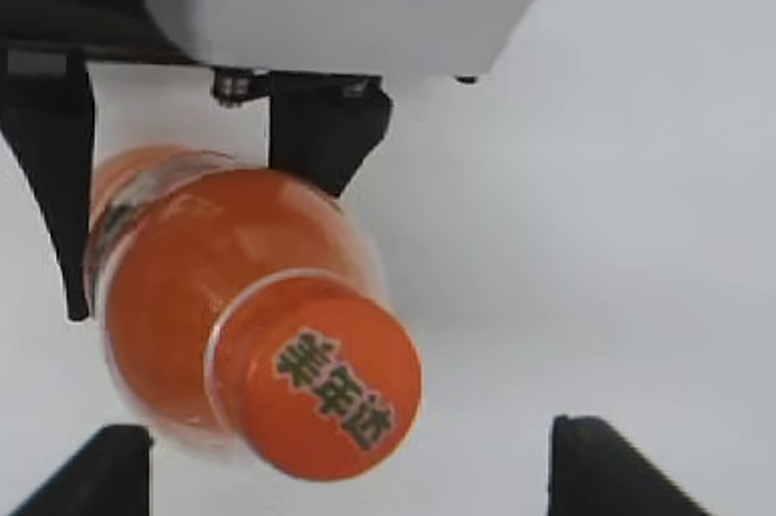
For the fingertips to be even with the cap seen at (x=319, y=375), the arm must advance 30mm.
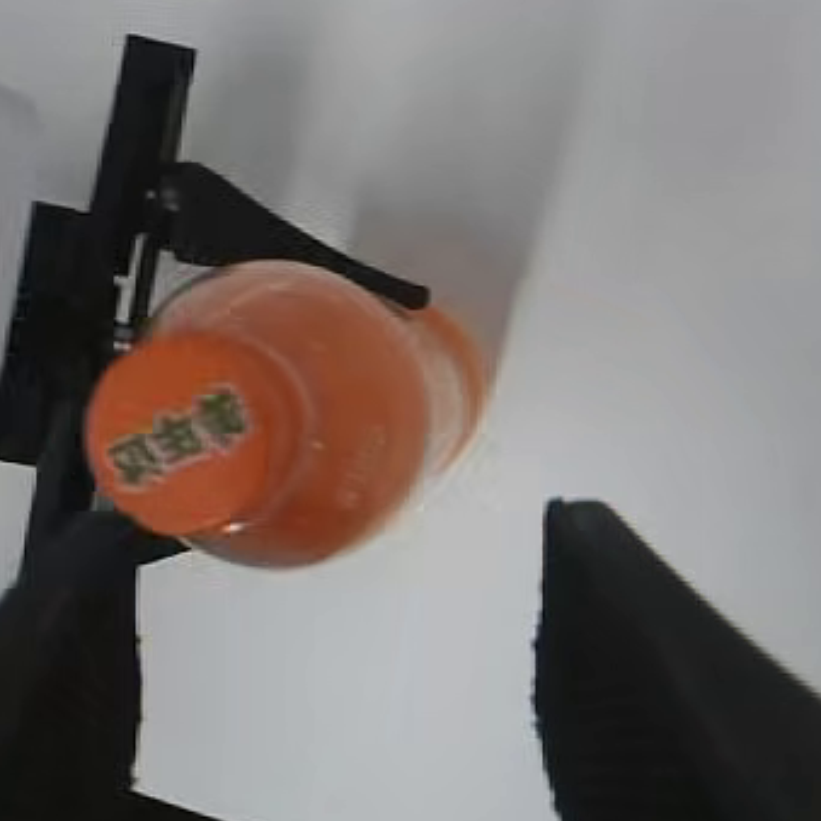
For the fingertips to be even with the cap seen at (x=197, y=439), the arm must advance 53mm.
